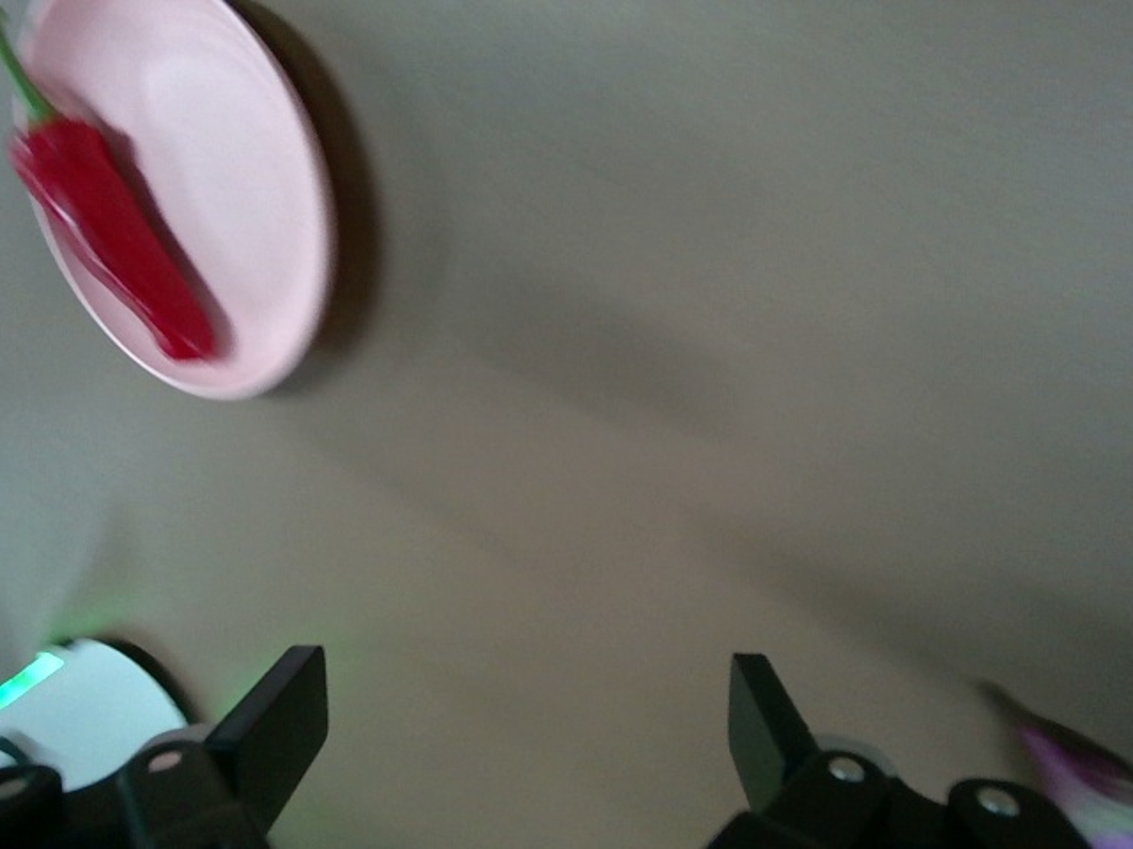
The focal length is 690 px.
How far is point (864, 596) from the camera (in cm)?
28.1
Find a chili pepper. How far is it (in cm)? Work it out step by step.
Position in the image: (61, 158)
Edges: (53, 218), (121, 173)
Size in pixels = sqrt((121 - 53)^2 + (218 - 173)^2) = 82 px
True size ≈ 3.9 cm
Depth = focal length * true size / size in pixels = 690 * 3.9 / 82 = 32.8 cm
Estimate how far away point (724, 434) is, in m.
0.281
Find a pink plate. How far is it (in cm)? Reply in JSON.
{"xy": [195, 105], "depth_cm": 32.4}
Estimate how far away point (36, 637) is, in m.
0.608
